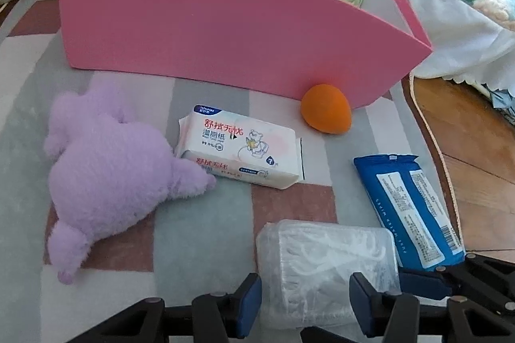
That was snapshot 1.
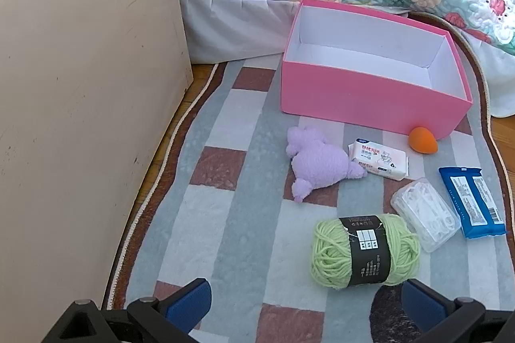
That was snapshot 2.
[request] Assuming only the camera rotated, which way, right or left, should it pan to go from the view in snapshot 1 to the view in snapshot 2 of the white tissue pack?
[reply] left
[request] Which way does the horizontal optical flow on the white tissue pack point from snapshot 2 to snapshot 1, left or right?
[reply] left
